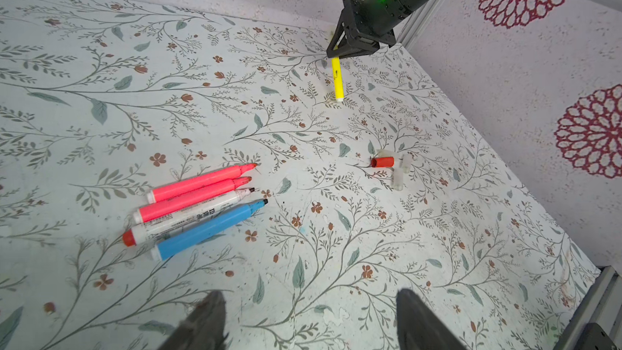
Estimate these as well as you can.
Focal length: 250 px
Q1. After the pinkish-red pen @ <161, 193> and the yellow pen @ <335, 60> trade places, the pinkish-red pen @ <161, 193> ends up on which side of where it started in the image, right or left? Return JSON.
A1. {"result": "right"}

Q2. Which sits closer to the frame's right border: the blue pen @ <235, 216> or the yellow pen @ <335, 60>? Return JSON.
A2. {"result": "the yellow pen"}

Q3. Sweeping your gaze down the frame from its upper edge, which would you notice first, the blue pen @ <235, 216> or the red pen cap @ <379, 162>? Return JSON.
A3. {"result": "the red pen cap"}

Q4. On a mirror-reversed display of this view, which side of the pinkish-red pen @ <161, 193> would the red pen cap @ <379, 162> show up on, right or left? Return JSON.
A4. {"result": "left"}

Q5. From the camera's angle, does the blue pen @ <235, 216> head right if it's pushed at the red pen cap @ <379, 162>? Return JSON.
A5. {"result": "yes"}

